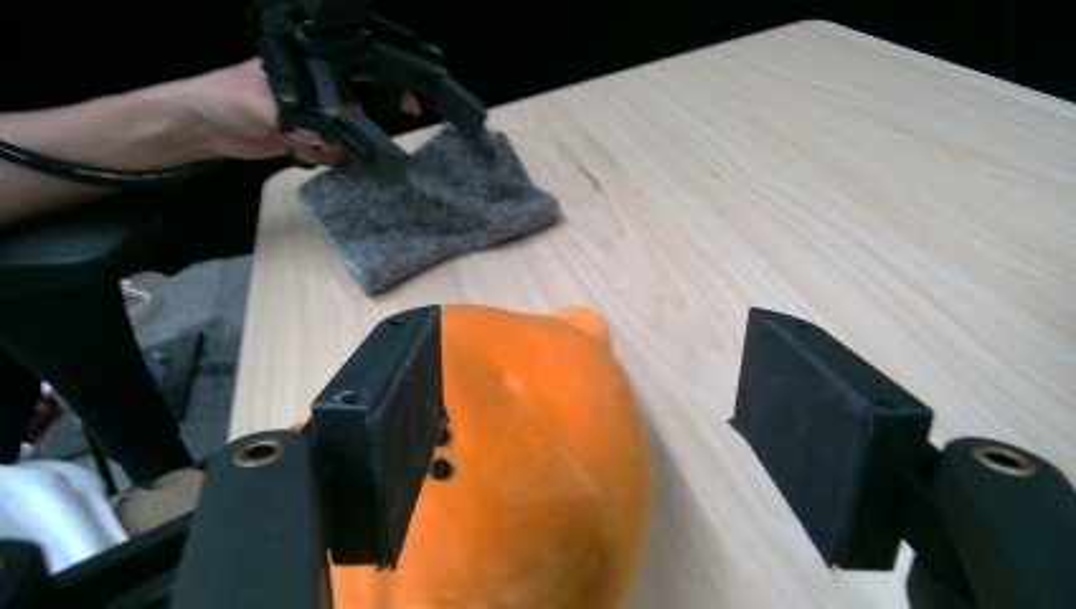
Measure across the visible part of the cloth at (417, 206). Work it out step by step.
Physical size ≈ 14.4 cm
Edges: (330, 241), (522, 165)
Apparent size = √((522 − 330)² + (241 − 165)²) = 206 px
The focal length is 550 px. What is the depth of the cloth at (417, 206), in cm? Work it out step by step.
Distance from the camera = focal length × physical size / apparent size = 550 × 14.4 / 206 = 38.4 cm
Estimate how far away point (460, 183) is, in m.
0.40
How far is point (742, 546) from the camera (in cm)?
21.1
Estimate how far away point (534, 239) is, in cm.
38.0
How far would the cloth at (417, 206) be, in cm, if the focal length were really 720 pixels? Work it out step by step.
Distance from the camera = focal length × physical size / apparent size = 720 × 14.4 / 206 = 50.3 cm
